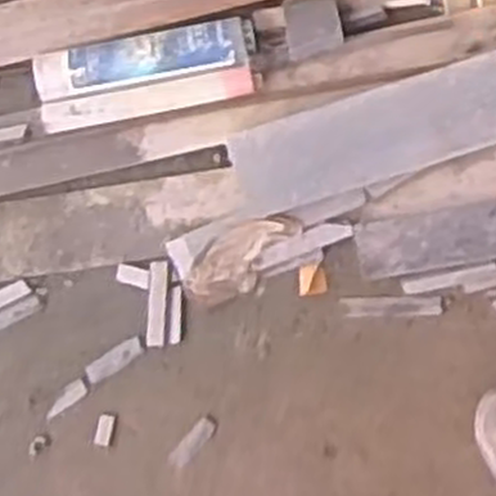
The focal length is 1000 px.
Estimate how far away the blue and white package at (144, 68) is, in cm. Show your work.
Endpoints: (37, 97), (254, 54)
True span ~ 25.4 cm
Span in pixels = sqrt((254 - 37)**2 + (97 - 54)**2) = 221 px
Depth = focal length * true span / span in pixels = 1000 * 25.4 / 221 = 114.9 cm
